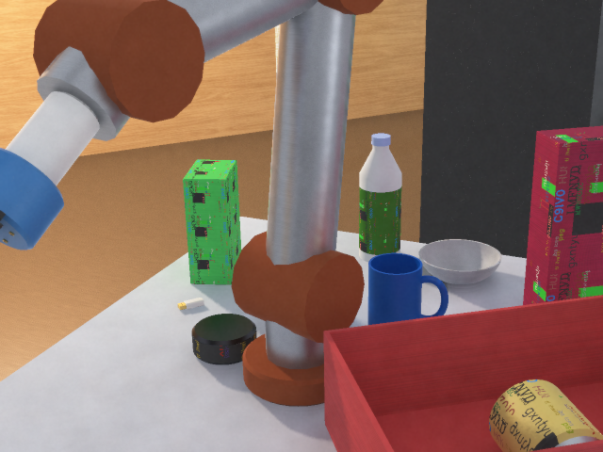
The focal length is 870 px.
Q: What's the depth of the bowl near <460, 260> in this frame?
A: 1.390 m
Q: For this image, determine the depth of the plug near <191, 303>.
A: 1.268 m
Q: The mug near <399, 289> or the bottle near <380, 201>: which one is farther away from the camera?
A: the bottle
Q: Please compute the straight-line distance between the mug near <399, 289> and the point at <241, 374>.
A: 0.231 m
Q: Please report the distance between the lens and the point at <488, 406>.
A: 1.013 m
